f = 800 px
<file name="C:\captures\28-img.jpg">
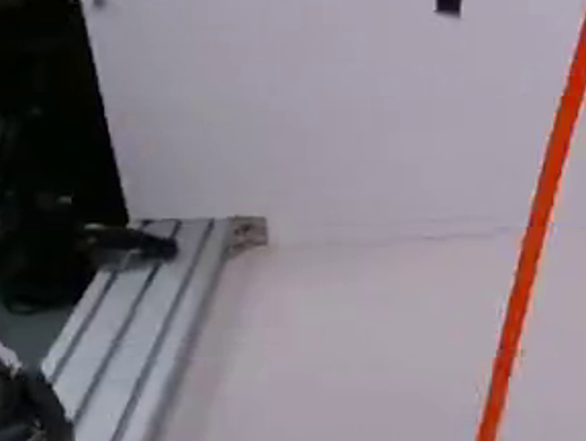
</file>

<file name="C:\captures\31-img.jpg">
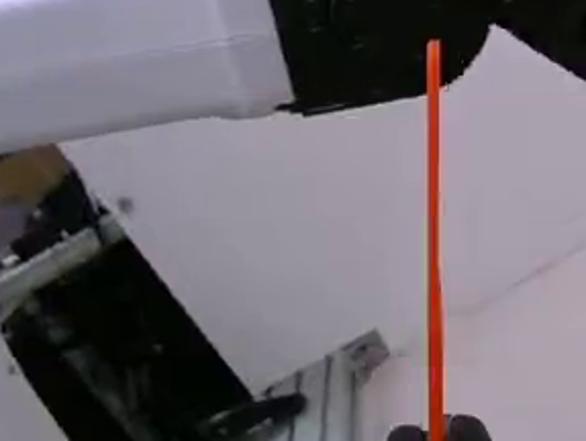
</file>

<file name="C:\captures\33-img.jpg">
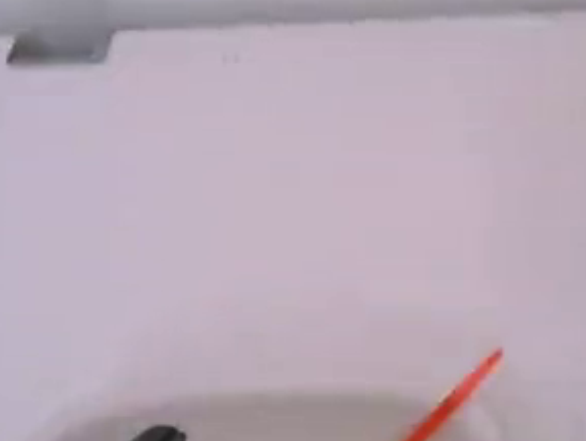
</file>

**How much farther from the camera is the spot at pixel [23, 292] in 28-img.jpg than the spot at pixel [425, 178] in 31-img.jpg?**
134.6 cm

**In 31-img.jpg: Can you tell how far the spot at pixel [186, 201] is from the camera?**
84.5 cm

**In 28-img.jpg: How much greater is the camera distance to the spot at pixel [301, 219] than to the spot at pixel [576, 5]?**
16.9 cm

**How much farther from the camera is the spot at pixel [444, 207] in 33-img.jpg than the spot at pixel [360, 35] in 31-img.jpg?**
18.7 cm

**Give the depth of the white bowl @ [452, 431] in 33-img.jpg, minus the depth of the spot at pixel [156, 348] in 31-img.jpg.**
-170.2 cm

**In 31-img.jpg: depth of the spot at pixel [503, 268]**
84.7 cm

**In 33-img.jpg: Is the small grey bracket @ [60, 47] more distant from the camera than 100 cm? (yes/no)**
no

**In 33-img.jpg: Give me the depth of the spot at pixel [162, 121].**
49.2 cm

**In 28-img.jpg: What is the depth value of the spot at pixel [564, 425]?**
65.5 cm

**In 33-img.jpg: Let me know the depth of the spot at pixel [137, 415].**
34.0 cm

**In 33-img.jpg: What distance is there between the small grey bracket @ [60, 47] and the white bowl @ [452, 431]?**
37.9 cm

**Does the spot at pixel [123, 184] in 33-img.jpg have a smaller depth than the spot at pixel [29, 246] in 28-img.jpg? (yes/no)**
yes

